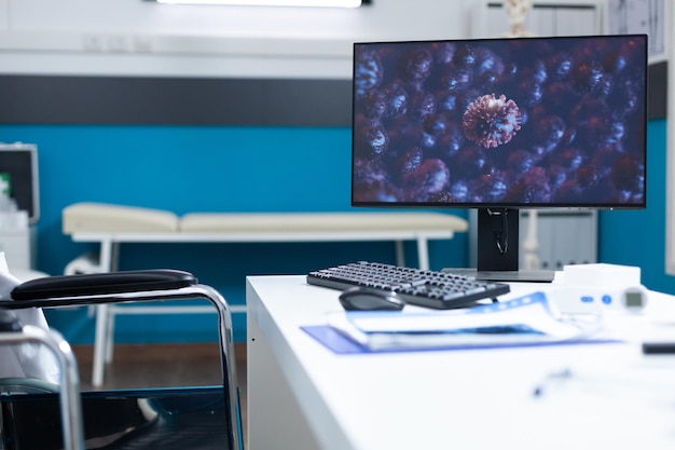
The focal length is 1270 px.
Let's figure out how wide the computer monitor seen at (500, 130) is.
Answer:
~0.54 m
The small white device: how long?
Answer:
~0.14 m
Estimate the true distance between the monitor stand seen at (500, 249) and the computer monitor seen at (500, 130).
Answer:
~0.22 m
How far away does the computer monitor seen at (500, 130) sit from the point where this was shot?
Answer:
~2.36 m
Next, the distance between the small white device seen at (598, 289) and the black keyboard seen at (411, 283).
Answer:
~0.31 m
